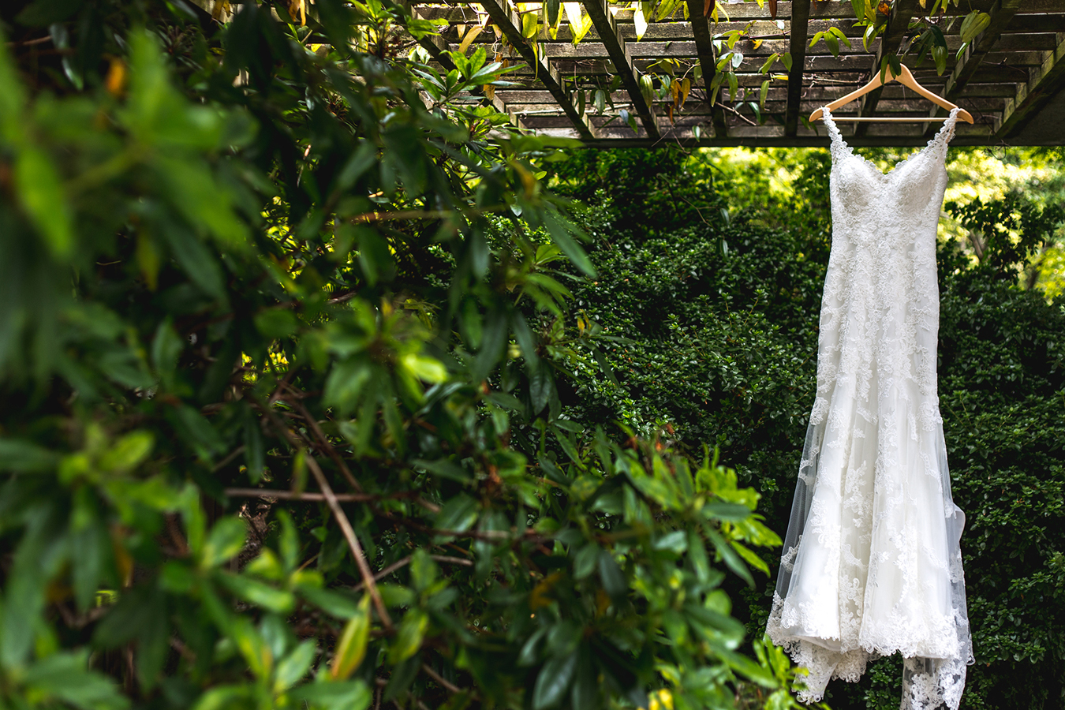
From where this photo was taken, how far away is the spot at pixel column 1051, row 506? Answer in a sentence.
The z-distance from the camera to the spot at pixel column 1051, row 506 is 2.37 metres.
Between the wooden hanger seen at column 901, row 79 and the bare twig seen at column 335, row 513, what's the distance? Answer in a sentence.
As the crow flies, the wooden hanger seen at column 901, row 79 to the bare twig seen at column 335, row 513 is 1.81 metres.
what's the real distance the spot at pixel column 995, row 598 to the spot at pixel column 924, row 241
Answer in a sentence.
The straight-line distance between the spot at pixel column 995, row 598 and the spot at pixel column 924, row 241 is 1.25 metres.
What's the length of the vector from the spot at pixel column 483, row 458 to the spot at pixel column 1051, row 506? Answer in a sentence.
The spot at pixel column 1051, row 506 lies at a distance from the spot at pixel column 483, row 458 of about 2.08 metres.
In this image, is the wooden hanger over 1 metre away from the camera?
yes
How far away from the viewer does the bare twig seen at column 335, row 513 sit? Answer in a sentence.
From the lens, the bare twig seen at column 335, row 513 is about 1.00 metres away.
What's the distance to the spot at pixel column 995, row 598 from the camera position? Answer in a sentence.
The spot at pixel column 995, row 598 lies at roughly 2.47 metres from the camera.
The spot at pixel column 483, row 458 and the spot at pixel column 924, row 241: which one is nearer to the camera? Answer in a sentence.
From the camera's viewpoint, the closer of the spot at pixel column 483, row 458 and the spot at pixel column 924, row 241 is the spot at pixel column 483, row 458.
